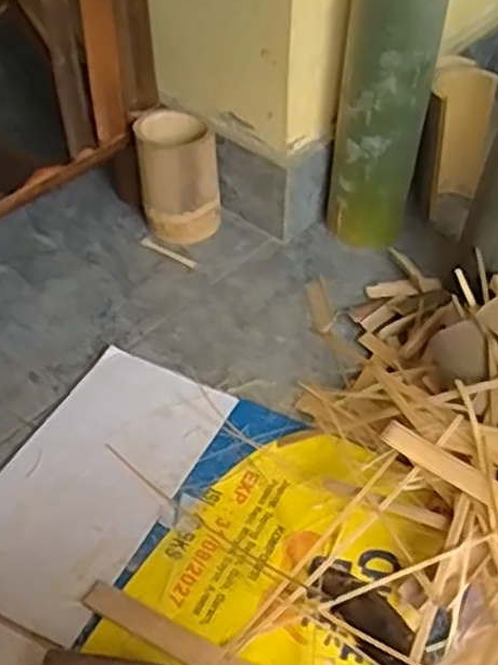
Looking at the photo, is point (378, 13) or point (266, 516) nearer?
point (266, 516)

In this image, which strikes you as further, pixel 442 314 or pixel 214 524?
pixel 442 314

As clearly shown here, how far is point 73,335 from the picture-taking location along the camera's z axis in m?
0.82

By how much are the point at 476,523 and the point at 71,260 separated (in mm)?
539

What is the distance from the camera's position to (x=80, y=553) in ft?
2.10

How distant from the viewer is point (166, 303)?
86.1cm

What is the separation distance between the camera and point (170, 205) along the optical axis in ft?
2.92

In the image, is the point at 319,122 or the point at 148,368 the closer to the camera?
the point at 148,368

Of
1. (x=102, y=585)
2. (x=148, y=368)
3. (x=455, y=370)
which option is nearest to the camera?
(x=102, y=585)

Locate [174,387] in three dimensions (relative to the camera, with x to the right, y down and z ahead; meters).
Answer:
(-0.071, 0.054, 0.763)

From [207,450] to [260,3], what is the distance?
1.430 feet

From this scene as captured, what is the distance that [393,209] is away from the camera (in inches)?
36.35

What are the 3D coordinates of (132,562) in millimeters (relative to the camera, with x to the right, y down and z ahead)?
(-94, 187, 637)

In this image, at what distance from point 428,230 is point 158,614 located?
0.57 meters

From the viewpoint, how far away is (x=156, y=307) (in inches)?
33.67

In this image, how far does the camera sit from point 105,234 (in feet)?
3.04

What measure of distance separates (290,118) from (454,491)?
43.4 centimetres

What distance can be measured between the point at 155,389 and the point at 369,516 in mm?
244

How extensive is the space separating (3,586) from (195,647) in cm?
15.9

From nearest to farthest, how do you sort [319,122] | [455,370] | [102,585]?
1. [102,585]
2. [455,370]
3. [319,122]

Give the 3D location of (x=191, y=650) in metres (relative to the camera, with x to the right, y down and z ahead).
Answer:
(-0.044, 0.241, 0.587)

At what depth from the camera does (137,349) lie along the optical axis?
81.0 centimetres

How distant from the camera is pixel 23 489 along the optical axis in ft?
2.25
